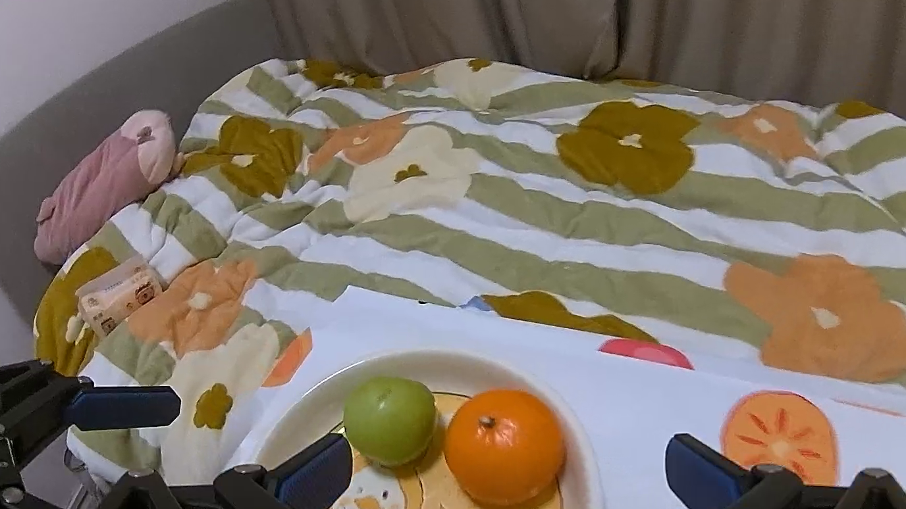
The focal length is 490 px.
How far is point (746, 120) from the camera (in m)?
0.87
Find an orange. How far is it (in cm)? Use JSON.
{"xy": [505, 450], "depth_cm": 23.2}
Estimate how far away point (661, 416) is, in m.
0.29
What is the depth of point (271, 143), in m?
0.95
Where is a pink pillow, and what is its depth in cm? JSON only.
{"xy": [132, 162], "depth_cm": 73.6}
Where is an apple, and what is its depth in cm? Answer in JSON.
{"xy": [392, 415], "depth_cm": 25.5}
